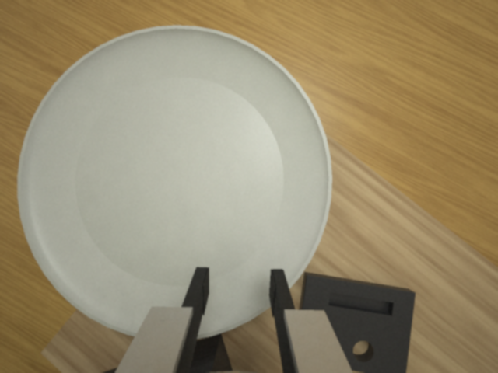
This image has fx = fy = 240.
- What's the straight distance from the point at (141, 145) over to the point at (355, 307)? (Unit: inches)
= 8.0
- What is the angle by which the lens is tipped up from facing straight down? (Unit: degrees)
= 3
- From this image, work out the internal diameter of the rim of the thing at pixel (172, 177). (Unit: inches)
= 8.7
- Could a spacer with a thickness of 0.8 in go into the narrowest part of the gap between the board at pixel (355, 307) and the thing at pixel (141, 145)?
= no
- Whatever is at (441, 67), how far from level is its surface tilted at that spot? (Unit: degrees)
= 0
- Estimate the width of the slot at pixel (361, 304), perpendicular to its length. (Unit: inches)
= 0.4
